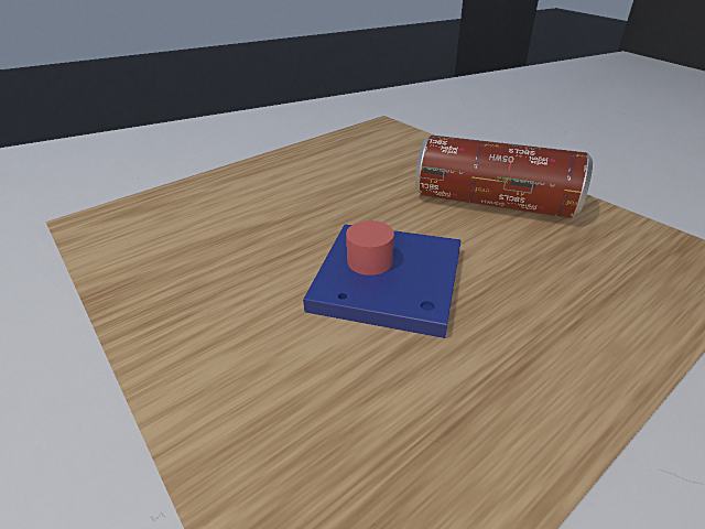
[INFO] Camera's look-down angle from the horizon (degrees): 38
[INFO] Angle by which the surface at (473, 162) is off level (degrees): 48
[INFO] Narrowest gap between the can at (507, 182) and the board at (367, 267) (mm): 59
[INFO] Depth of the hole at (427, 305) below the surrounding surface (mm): 3
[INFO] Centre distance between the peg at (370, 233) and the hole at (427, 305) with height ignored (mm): 58
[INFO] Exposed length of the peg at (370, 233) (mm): 23
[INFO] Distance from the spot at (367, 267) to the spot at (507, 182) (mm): 143
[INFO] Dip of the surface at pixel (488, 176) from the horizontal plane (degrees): 69
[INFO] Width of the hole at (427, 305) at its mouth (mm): 9
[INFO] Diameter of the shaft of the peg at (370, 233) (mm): 32
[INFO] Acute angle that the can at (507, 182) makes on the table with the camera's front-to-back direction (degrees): 68
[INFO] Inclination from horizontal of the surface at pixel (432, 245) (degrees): 0
